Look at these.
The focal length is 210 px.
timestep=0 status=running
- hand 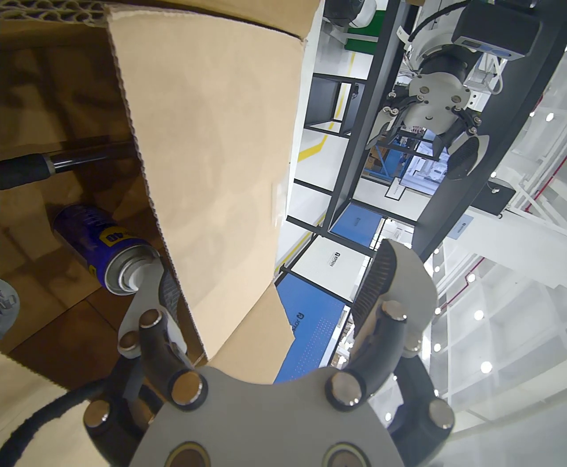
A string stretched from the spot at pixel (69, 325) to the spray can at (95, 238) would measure 13 cm.
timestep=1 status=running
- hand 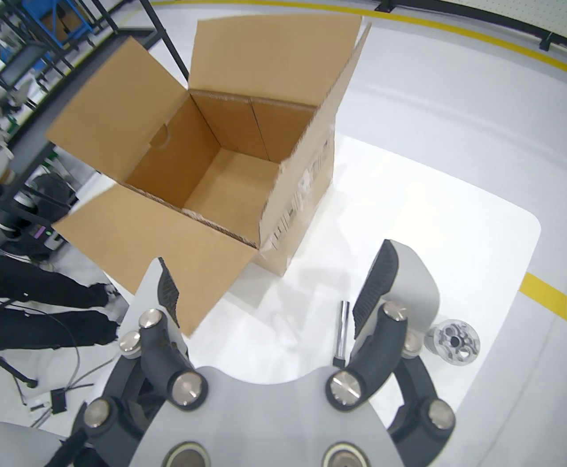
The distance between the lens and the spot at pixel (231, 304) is 41 cm.
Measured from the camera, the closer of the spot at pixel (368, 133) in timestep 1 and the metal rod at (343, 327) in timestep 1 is the metal rod at (343, 327) in timestep 1.
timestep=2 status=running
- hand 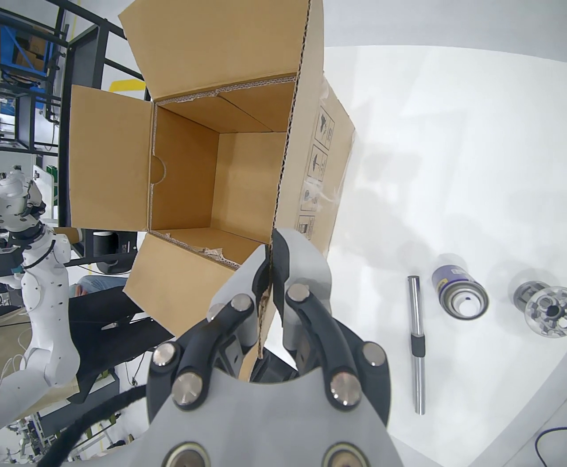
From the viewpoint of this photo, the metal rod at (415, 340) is 30 cm away.
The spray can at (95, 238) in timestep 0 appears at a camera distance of 16 cm.
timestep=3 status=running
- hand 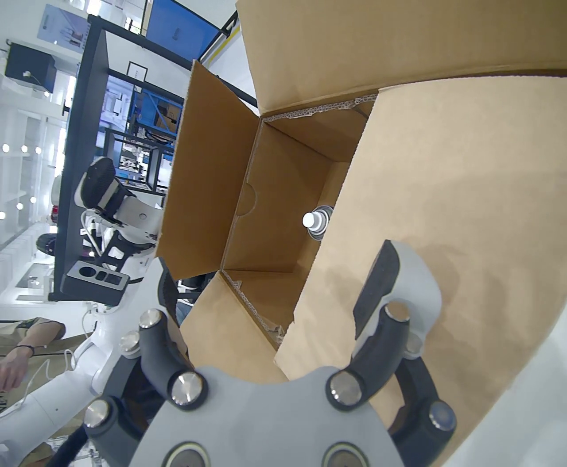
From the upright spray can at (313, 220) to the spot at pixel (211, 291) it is 19 cm.
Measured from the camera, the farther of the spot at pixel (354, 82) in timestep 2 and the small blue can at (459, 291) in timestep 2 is the spot at pixel (354, 82) in timestep 2.
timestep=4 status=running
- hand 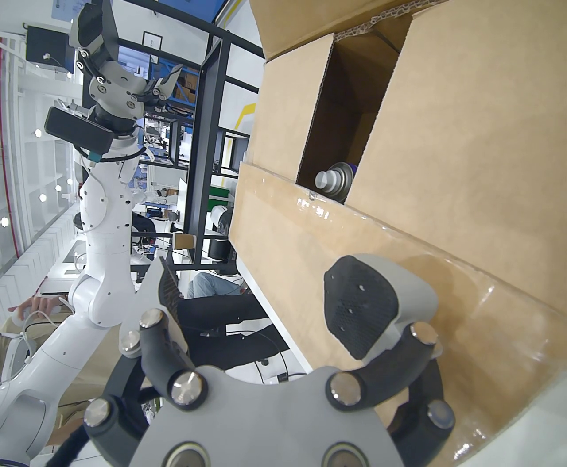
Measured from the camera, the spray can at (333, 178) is 20 cm away.
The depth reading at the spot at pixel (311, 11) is 15 cm.
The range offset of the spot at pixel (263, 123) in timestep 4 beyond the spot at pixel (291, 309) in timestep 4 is 5 cm.
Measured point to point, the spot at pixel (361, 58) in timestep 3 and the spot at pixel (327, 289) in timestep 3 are 18 cm apart.
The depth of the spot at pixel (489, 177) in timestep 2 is 25 cm.
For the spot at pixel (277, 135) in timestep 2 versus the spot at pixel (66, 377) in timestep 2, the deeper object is the spot at pixel (66, 377) in timestep 2.
